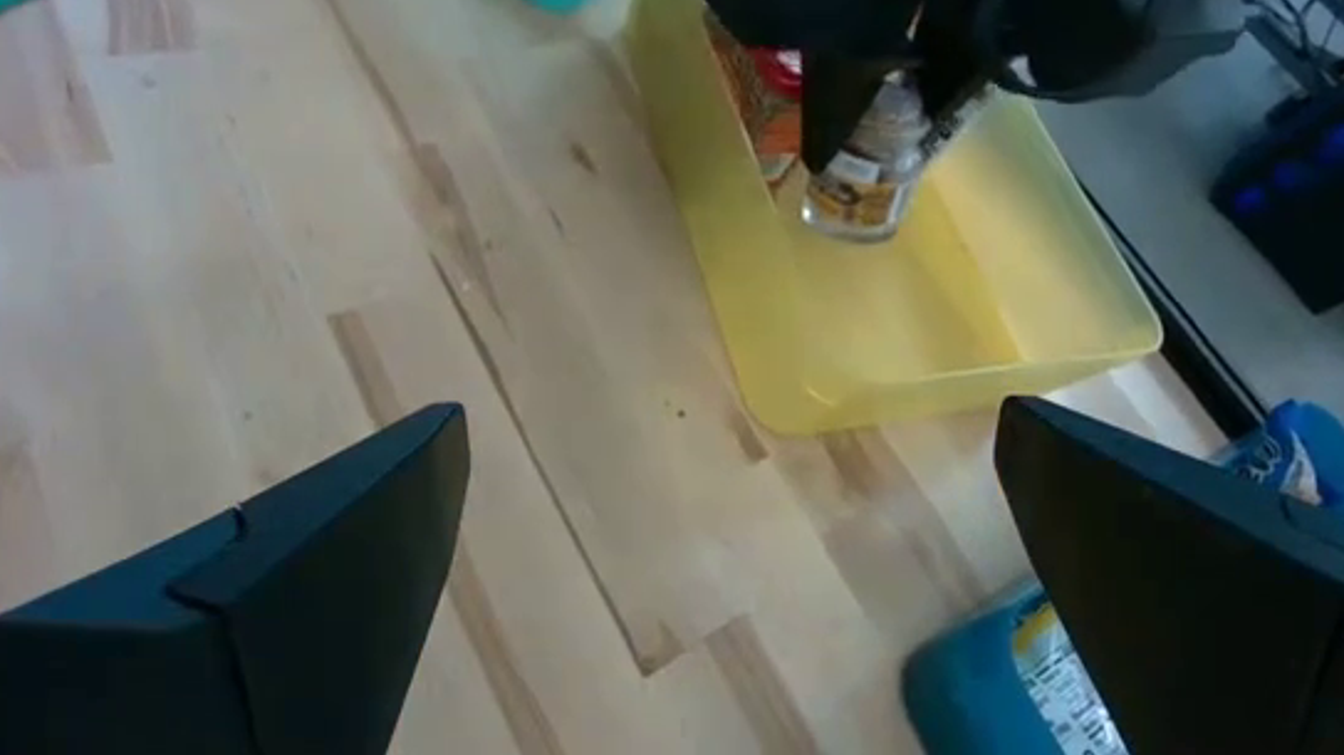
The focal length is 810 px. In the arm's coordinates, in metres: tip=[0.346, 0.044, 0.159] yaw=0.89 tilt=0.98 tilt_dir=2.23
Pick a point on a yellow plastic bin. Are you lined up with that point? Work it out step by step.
Yellow plastic bin: pixel (976, 300)
Spot straight below the gripper: (533, 668)
Gap right in the image ≈ 0.213 m
Gap up in the image ≈ 0.189 m
Image right, in the arm's axes = (cos(yaw), sin(yaw)) = (cos(0.89), sin(0.89)) = (0.629, 0.777)
Image up, in the arm's axes = (-sin(yaw), cos(yaw)) = (-0.777, 0.629)
Move = gap right × image right + gap up × image up = 0.213 × (0.629, 0.777) + 0.189 × (-0.777, 0.629) = (-0.013, 0.284) m
Target = tip + move = (0.346, 0.044) + (-0.013, 0.284) = (0.333, 0.328) m
Length of the move = √((-0.013)² + 0.284²) = 0.284 m
Lined up (within 0.02 m)? 0.284 ≥ 0.02, so no
